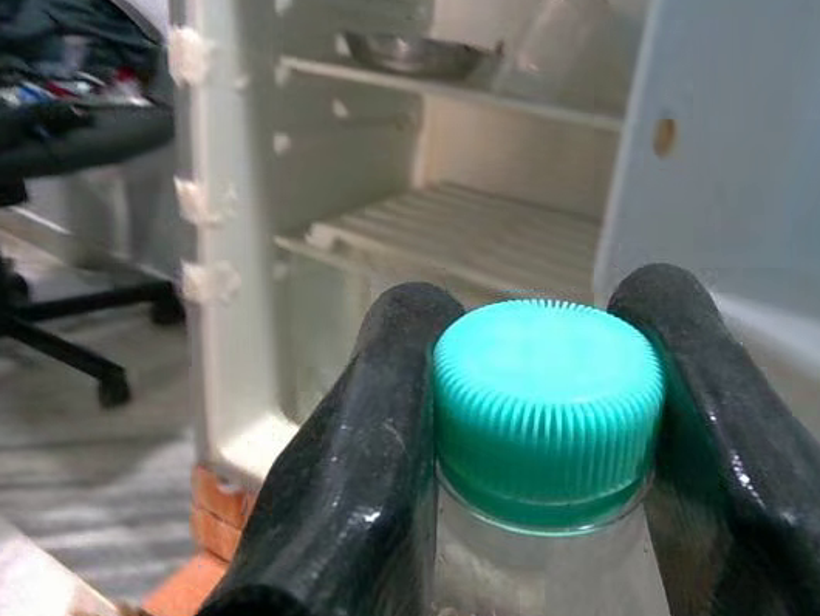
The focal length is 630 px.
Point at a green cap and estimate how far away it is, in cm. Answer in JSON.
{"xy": [548, 384], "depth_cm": 7.0}
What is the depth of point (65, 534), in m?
0.84
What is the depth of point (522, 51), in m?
0.62
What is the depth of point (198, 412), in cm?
66.1
